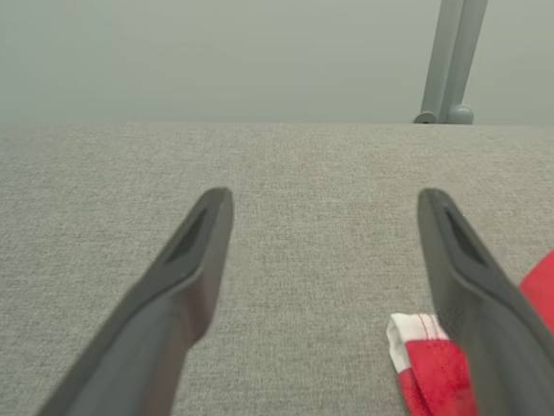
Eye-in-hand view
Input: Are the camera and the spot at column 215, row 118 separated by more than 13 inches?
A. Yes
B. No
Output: A.
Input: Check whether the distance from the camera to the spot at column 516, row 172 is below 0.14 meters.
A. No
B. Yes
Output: A.
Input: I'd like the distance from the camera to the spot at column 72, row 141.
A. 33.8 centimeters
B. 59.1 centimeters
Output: A.
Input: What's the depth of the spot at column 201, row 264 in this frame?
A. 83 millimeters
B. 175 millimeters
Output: A.
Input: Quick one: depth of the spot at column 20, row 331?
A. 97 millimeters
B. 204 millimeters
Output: B.
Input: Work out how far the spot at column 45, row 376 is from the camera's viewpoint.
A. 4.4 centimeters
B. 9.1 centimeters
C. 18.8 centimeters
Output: C.
